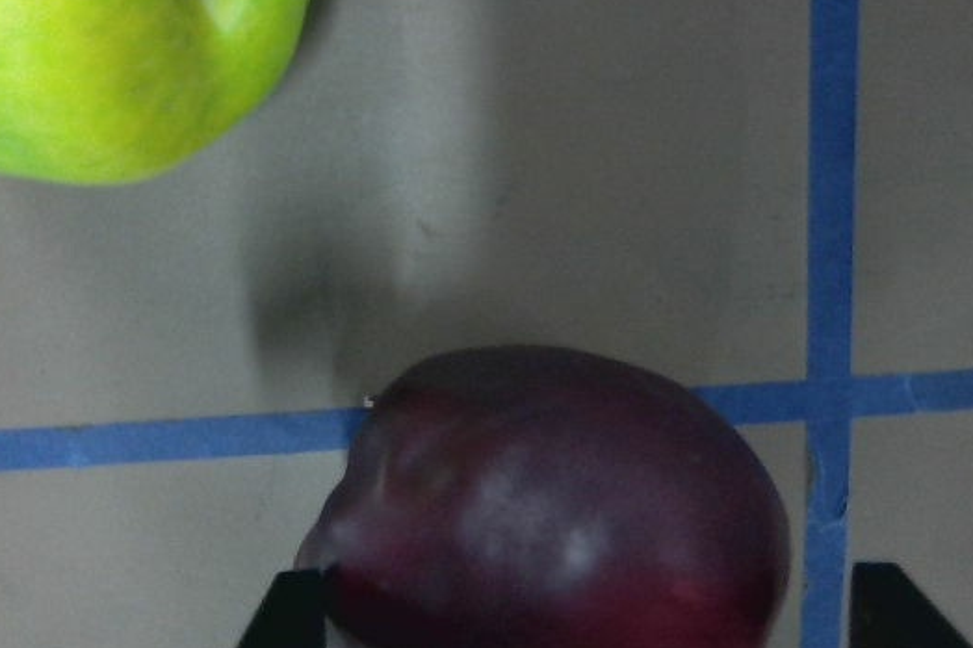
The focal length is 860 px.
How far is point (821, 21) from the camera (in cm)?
17.0
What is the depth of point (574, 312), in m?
0.184
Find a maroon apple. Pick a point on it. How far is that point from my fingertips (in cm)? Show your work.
Where the fingertips would meet: pixel (582, 584), depth ≈ 16.0 cm
Maroon apple: pixel (550, 537), depth ≈ 13.5 cm
Ahead = object depth - fingertip depth = 13.5 - 16.0 = -2.5 cm
Right of the fingertips ≈ -0.7 cm
Down from the fingertips ≈ -1.7 cm
Straight-line distance = sqrt(ahead^2 + right^2 + down^2) = sqrt((-2.5)^2 + (-0.7)^2 + (-1.7)^2) = 3.1 cm
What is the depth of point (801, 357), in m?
0.188
